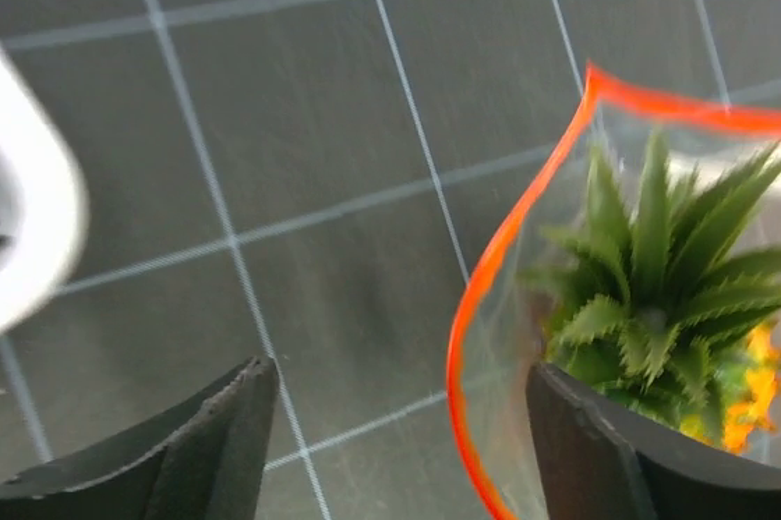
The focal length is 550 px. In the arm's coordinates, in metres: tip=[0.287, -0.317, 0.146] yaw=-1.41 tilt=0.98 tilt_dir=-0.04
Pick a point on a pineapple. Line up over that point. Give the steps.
Pineapple: pixel (658, 319)
Spot straight below the gripper: (330, 359)
Offset right in the picture: about 0.094 m
Offset up in the picture: about 0.016 m
Picture right, in the arm's axes = (cos(yaw), sin(yaw)) = (cos(-1.41), sin(-1.41)) = (0.160, -0.987)
Picture up, in the arm's axes = (-sin(yaw), cos(yaw)) = (0.987, 0.160)
Move = offset right * picture right + offset up * picture up = 0.094 * (0.160, -0.987) + 0.016 * (0.987, 0.160) = (0.031, -0.090) m
Goal = tip + move = (0.287, -0.317) + (0.031, -0.090) = (0.318, -0.407) m
Length of the move = sqrt(0.031^2 + (-0.090)^2) = 0.095 m
Already lined up (within 0.02 m)? 0.095 >= 0.02, so no
